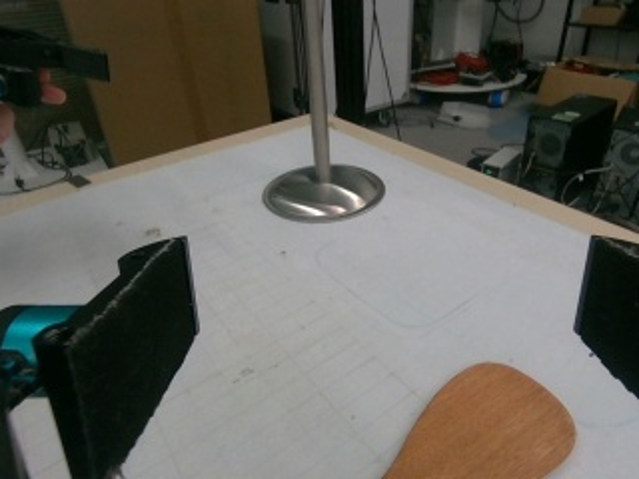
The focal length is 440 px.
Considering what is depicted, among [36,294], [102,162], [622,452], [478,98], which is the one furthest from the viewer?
[478,98]

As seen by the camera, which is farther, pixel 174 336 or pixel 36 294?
pixel 36 294

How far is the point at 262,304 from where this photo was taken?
37.0cm

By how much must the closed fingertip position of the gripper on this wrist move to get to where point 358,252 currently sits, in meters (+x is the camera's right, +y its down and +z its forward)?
(0.024, 0.006, 0.310)

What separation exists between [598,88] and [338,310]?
2.484 meters

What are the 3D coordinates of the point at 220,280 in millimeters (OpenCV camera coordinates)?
(-90, 38, 403)

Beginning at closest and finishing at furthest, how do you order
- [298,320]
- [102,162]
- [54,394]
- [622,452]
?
[54,394] → [622,452] → [298,320] → [102,162]

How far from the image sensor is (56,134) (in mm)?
2173

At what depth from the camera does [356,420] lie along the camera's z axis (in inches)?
10.71

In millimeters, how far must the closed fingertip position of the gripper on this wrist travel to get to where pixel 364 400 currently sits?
199

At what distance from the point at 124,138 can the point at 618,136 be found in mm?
1911

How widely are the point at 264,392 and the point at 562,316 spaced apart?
0.763 feet

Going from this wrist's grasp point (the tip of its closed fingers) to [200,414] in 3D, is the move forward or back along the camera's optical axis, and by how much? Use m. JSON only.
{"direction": "forward", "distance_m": 0.174}

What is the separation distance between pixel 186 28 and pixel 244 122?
18.46 inches

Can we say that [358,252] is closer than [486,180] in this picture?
Yes

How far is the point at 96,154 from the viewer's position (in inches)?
87.78

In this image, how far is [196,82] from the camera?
6.252 ft

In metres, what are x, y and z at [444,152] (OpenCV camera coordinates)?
(0.653, -0.453, 2.235)

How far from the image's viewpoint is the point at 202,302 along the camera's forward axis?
38.0 cm

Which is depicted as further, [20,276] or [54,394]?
[20,276]

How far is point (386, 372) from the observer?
301 mm

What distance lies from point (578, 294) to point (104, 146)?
2458 mm

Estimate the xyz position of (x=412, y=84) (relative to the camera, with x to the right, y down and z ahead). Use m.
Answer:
(0.615, -1.021, 2.834)

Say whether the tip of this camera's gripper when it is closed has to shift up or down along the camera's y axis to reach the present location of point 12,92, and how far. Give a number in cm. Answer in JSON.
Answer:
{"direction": "up", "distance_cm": 10.4}

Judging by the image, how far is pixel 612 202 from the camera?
5.139 ft

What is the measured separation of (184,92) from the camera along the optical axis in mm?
1903

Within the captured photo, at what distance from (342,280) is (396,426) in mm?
148
